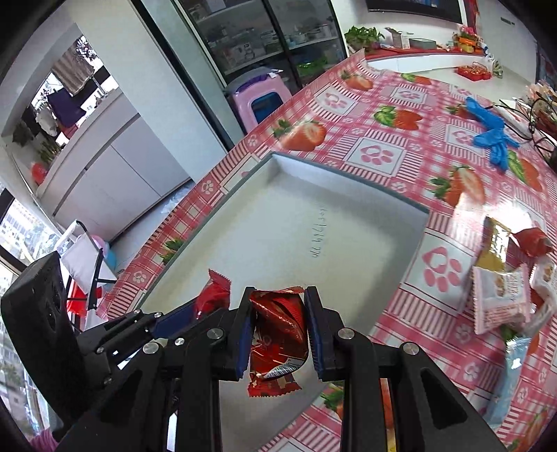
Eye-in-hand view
Seen from the camera, which is farther off, the point at x=222, y=195 or the point at x=214, y=329?
Answer:
the point at x=222, y=195
How do the point at x=272, y=77 and the point at x=264, y=155 compare, which is closer to the camera?
Answer:
the point at x=264, y=155
Which is further into the scene, the point at x=156, y=308 or the point at x=408, y=305?
Answer:
the point at x=156, y=308
Tell me how far into the scene the point at x=187, y=217 sits, measured from the camera. Answer in inches.
Answer:
10.1in
What's the as-the-crow-flies distance from the point at x=264, y=155 to the point at x=408, y=305 (inches)?
Answer:
10.5in
How long would a straight line from the point at x=272, y=77 to the point at x=156, y=308 be (inches)?
Answer:
44.2in
